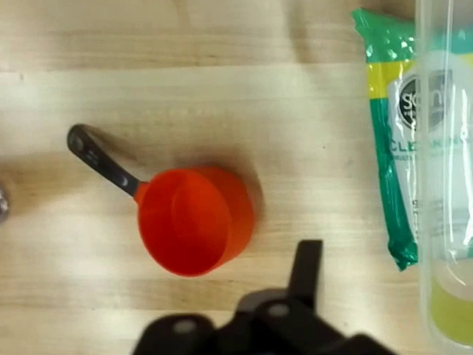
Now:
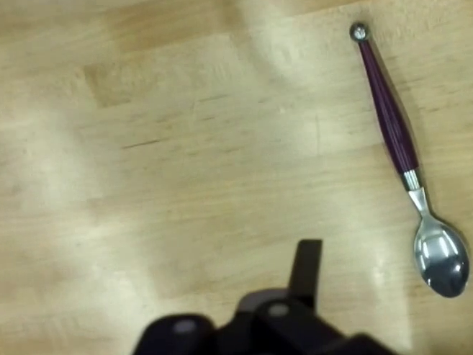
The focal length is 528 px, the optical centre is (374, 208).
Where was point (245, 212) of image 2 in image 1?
out of view
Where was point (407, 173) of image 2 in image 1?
out of view
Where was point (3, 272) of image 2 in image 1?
out of view
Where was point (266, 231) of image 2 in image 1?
out of view
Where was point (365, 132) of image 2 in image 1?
out of view
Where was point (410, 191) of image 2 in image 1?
out of view
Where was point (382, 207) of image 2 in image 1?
out of view
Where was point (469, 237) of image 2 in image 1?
out of view
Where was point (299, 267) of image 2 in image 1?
on the gripper
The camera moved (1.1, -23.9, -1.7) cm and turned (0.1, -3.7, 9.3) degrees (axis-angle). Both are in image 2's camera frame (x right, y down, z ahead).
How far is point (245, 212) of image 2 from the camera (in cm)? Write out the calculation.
Same point in image 1: out of view, so can't triangulate
Depth by eye ≈ 33.3 cm
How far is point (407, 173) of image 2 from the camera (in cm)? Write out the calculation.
Same point in image 1: out of view, so can't triangulate
Depth by eye ≈ 30.9 cm
